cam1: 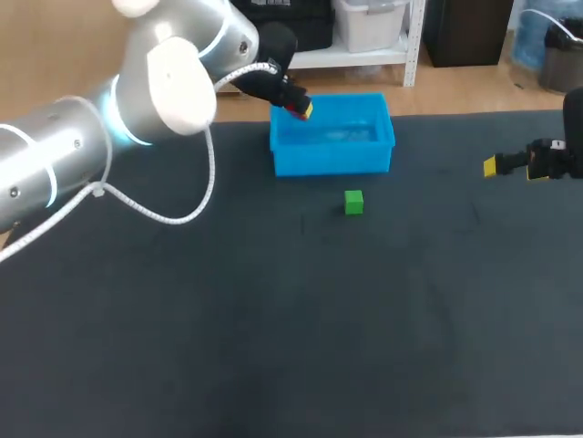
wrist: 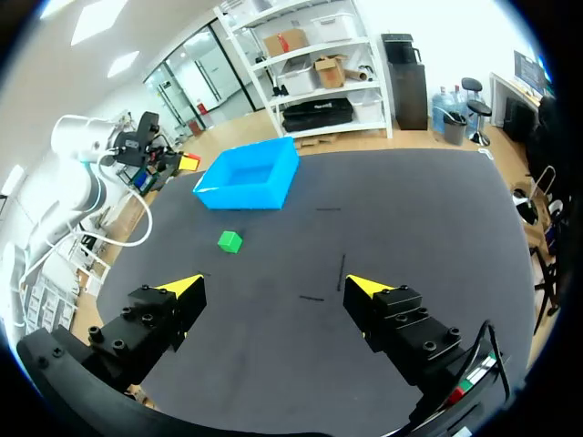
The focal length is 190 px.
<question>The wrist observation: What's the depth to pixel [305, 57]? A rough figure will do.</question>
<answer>approximately 1.3 m</answer>
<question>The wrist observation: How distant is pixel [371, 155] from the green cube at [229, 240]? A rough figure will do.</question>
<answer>approximately 0.4 m</answer>
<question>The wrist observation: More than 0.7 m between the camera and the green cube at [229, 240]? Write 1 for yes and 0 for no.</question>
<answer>0</answer>
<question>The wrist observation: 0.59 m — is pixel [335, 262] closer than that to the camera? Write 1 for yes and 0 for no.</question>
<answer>1</answer>
